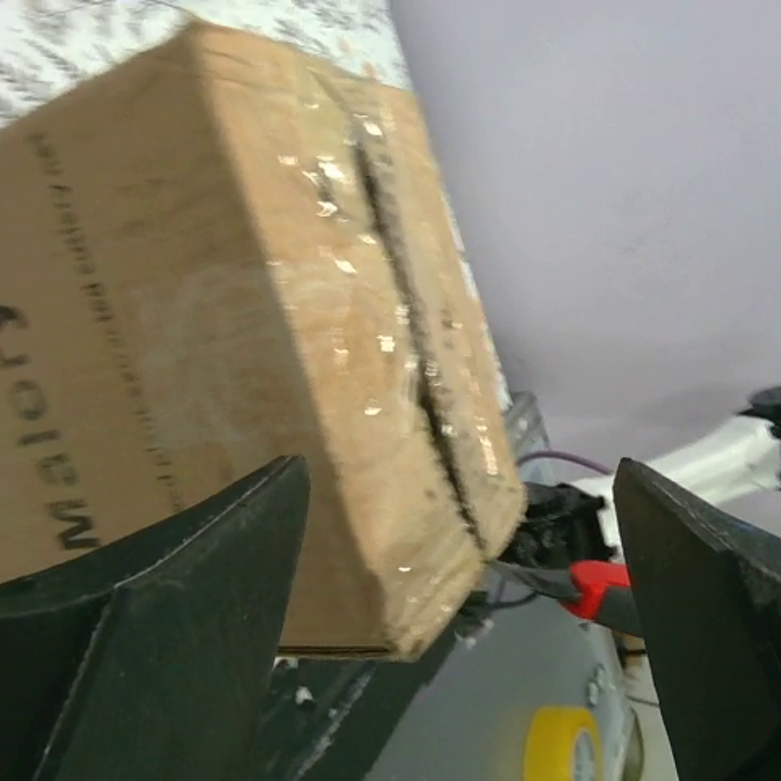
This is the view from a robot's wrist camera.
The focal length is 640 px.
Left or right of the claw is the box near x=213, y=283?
Left.

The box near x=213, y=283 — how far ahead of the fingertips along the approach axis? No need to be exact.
4 cm.

